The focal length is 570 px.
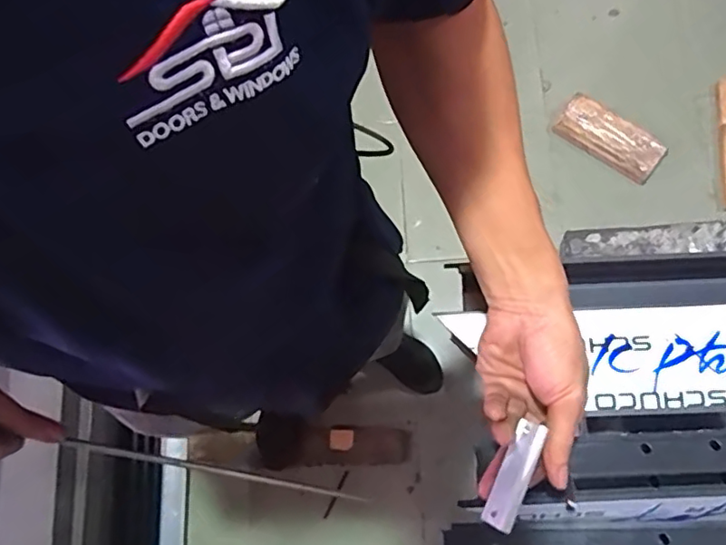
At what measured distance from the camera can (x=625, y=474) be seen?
45.9 centimetres

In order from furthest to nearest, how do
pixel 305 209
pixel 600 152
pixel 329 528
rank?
pixel 600 152 → pixel 329 528 → pixel 305 209

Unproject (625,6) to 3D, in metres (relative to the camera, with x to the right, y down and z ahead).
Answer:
(0.768, -0.767, 1.603)

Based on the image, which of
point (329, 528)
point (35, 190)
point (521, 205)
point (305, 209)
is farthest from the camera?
point (329, 528)

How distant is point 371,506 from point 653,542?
0.941 meters

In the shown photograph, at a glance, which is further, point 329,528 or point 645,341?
point 329,528

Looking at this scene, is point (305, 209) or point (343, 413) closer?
point (305, 209)

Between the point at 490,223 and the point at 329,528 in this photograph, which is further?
the point at 329,528

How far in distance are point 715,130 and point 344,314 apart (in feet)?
4.504

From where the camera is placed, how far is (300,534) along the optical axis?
4.394ft

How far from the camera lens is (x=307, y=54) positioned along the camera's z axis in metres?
0.229

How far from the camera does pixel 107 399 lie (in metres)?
0.546

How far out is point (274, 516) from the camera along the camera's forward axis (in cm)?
136.8

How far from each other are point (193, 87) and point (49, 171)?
56mm

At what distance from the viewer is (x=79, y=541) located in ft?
3.490

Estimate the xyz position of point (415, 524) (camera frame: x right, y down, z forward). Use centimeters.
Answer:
(12.6, 58.0, 127.1)

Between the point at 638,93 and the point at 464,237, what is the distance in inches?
55.58

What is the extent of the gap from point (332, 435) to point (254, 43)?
1249 mm

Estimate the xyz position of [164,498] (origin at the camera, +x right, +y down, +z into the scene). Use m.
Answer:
(-0.448, 0.525, 1.354)

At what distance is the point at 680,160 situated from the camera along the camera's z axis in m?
1.414

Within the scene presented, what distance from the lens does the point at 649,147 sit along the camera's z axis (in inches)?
54.93

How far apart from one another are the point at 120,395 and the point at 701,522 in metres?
0.524

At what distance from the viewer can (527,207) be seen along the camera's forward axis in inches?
15.07
